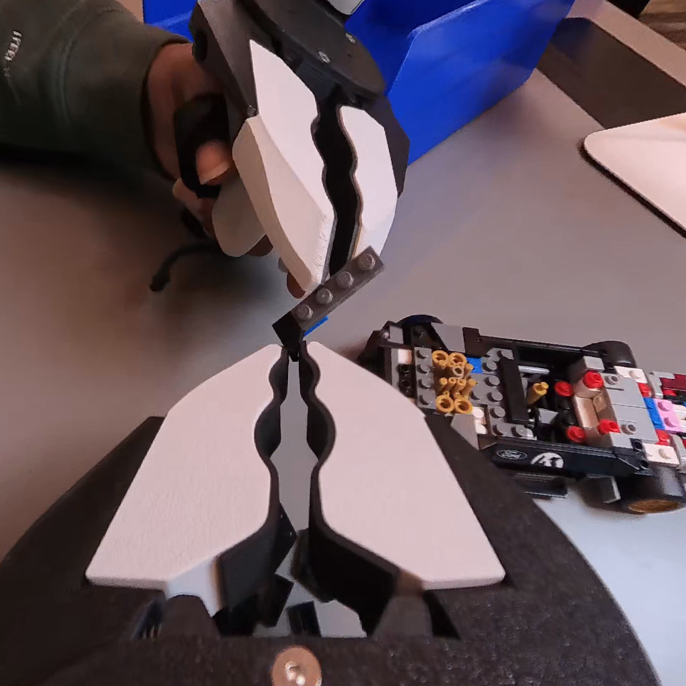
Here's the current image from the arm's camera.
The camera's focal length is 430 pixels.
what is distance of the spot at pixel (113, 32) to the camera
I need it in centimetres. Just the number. 24.4
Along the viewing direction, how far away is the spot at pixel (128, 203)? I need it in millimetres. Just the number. 274
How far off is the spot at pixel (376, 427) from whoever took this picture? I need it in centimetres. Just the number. 9.3
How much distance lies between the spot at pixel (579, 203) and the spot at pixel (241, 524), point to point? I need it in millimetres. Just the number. 355
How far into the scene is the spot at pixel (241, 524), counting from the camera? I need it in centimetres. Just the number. 6.7
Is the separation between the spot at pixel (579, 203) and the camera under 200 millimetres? no
